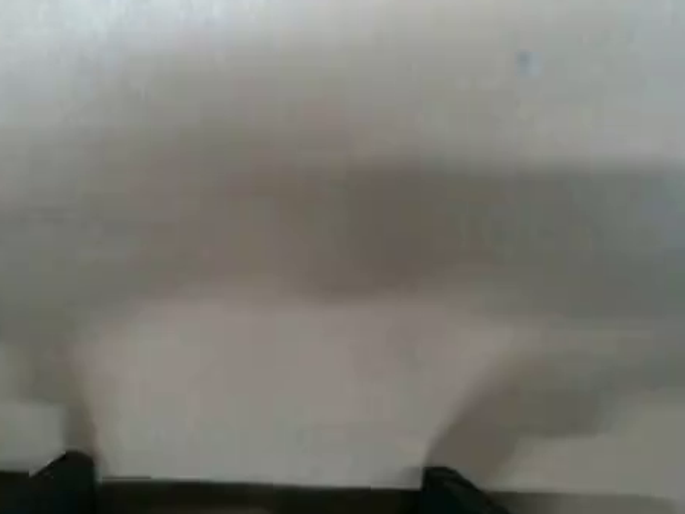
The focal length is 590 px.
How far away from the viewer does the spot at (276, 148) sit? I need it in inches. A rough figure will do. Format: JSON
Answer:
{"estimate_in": 5}
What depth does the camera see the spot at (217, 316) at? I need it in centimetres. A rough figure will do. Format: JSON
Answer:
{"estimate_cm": 12}
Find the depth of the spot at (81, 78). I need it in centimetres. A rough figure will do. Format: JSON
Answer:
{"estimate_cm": 11}
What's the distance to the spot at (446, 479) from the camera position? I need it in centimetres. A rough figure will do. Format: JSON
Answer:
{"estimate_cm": 12}
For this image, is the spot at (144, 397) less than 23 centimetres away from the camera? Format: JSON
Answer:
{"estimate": true}
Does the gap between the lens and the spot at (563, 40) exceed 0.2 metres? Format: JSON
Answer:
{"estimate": false}
